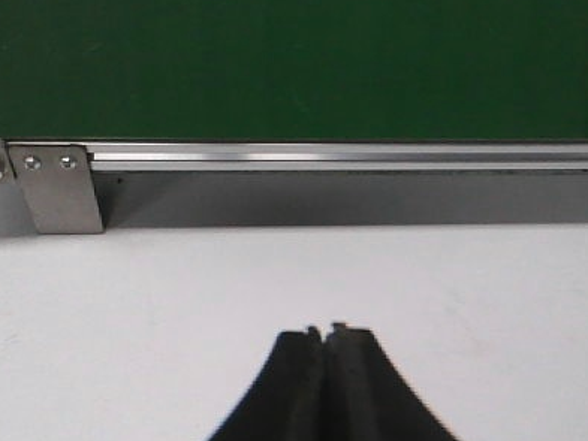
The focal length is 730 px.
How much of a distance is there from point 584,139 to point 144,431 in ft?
0.82

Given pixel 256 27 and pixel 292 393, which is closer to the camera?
pixel 292 393

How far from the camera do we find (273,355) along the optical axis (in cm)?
11.1

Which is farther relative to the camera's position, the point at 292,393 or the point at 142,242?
the point at 142,242

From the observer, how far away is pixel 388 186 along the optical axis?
0.42m

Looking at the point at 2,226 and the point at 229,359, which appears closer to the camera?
the point at 229,359

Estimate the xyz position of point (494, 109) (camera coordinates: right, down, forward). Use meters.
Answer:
(0.101, -0.056, 0.366)

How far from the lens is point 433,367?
0.36 metres

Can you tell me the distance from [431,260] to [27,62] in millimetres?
229

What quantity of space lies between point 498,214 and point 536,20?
0.11 m

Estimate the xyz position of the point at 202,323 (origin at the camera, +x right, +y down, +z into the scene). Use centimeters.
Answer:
(-4.5, 5.1, 36.5)

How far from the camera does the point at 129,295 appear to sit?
0.37 m

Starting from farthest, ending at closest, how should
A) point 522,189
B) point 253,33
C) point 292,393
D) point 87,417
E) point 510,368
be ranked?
point 522,189, point 253,33, point 510,368, point 87,417, point 292,393

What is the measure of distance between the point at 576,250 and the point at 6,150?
29.9cm

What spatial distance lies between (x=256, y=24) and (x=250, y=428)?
331 millimetres

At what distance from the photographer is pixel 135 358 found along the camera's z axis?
35.2cm

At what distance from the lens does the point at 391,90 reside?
0.37m

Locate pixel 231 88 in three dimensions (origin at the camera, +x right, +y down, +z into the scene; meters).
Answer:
(-0.031, -0.065, 0.363)

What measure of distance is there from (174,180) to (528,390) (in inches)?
8.57

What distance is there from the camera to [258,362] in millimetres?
356

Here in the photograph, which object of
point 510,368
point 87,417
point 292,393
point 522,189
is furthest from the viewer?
point 522,189

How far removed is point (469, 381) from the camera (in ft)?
1.17

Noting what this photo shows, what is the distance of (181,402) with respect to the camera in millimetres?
341
